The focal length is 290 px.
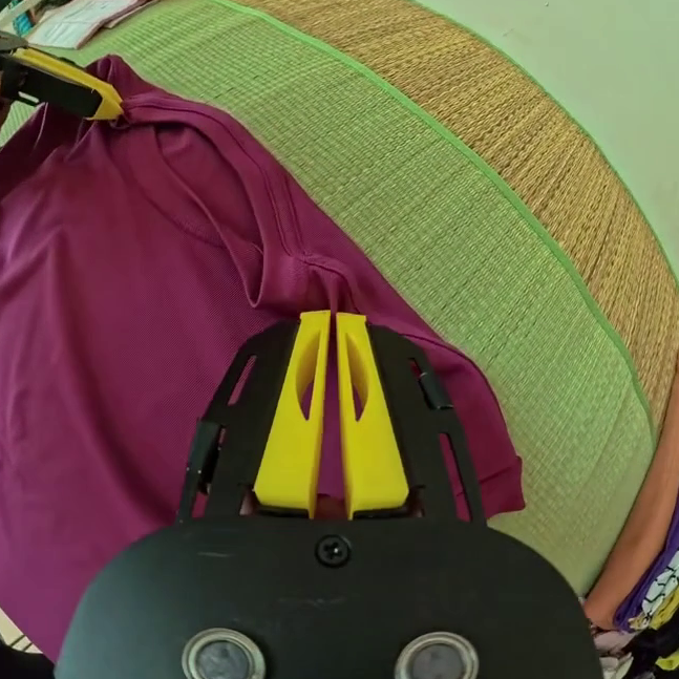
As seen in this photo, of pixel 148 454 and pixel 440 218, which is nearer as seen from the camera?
pixel 148 454

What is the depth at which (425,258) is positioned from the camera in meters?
0.250

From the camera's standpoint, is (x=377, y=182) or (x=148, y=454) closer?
(x=148, y=454)

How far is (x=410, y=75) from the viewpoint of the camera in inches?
10.88

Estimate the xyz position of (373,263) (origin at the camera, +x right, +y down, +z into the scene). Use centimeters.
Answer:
(2.7, -5.9, 22.5)

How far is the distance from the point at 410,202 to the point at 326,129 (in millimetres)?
114

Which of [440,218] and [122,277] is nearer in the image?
[122,277]

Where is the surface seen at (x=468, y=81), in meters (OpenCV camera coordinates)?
(0.182, -0.354, 0.288)

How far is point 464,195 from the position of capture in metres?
0.263

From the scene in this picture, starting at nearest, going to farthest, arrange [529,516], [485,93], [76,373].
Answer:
[76,373], [529,516], [485,93]

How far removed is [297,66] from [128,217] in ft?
0.848

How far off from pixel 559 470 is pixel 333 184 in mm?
367

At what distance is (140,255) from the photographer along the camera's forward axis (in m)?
0.208

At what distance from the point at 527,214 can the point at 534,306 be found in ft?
0.349

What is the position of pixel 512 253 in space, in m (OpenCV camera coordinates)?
(0.179, -0.086, 0.265)

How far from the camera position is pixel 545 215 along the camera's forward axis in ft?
0.919

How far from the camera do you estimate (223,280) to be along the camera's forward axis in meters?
0.218

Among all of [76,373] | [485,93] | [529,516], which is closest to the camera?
[76,373]

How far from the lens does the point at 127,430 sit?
195 mm

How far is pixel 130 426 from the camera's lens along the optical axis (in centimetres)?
19.6

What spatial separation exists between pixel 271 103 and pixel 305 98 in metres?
0.038

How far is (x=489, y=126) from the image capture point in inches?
11.11

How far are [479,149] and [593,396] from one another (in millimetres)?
312
